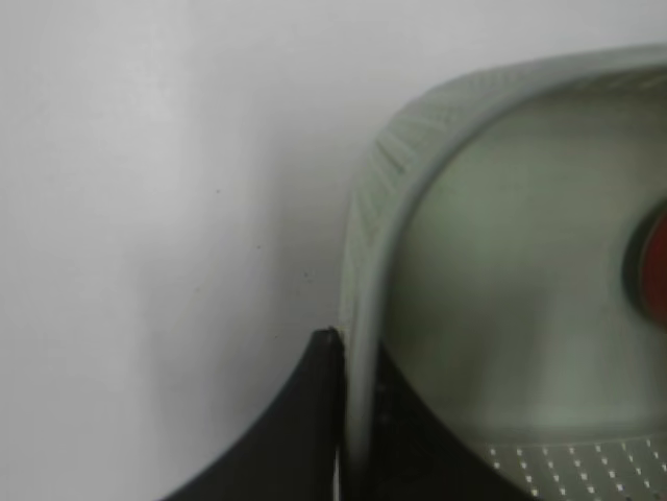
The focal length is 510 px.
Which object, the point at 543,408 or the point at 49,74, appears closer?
the point at 49,74

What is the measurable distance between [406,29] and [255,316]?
12.5 cm

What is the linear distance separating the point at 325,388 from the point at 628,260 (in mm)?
160

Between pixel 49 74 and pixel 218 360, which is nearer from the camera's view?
pixel 49 74

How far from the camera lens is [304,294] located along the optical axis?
0.207m

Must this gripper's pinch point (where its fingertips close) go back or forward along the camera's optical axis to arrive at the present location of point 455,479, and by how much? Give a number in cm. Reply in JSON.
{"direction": "back", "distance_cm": 5.5}

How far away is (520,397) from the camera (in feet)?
0.687

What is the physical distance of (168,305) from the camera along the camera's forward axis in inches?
7.81

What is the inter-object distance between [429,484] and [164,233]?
15.3cm

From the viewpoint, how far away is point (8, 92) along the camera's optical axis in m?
0.173

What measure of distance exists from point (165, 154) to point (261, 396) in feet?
0.343

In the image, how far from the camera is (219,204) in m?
0.193

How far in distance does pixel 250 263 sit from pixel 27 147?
0.283 feet

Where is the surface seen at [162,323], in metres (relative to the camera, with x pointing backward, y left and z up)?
(-0.200, 0.068, -0.034)

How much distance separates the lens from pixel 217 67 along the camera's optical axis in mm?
182

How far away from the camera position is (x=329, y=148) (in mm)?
196

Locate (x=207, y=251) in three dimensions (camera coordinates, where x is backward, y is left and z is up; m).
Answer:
(-0.196, 0.049, -0.006)

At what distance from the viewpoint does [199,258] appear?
19.6cm

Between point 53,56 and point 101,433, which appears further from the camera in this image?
point 101,433

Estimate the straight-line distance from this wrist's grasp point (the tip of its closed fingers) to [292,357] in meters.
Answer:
0.096

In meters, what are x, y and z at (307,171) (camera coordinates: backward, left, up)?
(-0.196, 0.011, 0.025)

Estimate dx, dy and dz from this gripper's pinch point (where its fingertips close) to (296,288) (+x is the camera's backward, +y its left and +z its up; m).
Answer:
(-0.086, 0.018, 0.011)

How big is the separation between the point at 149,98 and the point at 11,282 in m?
0.083

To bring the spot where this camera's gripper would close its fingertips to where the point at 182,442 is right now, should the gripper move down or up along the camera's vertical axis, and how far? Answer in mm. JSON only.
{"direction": "down", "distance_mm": 52}

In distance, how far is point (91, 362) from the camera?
0.650 feet
